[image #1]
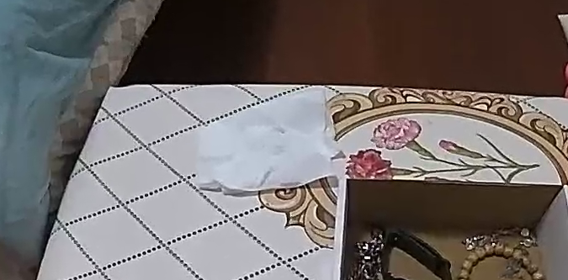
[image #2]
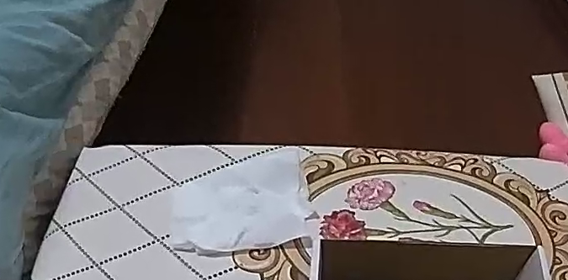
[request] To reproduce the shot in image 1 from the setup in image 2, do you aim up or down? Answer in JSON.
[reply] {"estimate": "down"}
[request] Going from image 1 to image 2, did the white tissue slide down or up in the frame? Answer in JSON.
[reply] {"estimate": "down"}
